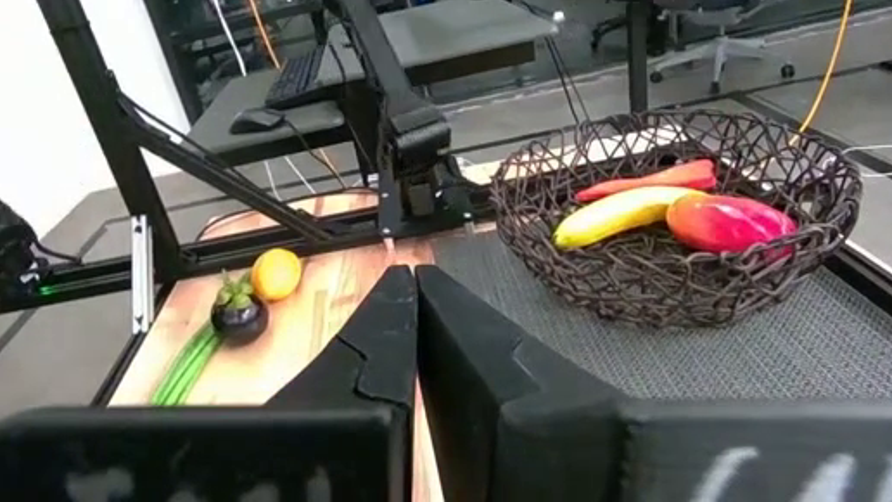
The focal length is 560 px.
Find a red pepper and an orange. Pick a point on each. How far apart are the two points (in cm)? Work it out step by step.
Red pepper: at (719, 224), depth ~ 51.7 cm
Orange: at (277, 269), depth ~ 68.0 cm
Gap across the image ~ 44.1 cm
Depth gap = 68.0 - 51.7 = 16.3 cm
Total distance = sqrt(gap across the image**2 + depth gap**2) = sqrt(44.1**2 + 16.3**2) = 47.0 cm
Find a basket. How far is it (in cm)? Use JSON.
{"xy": [645, 283], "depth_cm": 45.0}
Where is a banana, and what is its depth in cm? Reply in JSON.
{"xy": [635, 208], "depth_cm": 60.6}
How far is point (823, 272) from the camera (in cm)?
51.6
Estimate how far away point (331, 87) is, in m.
1.09
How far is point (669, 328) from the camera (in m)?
0.50
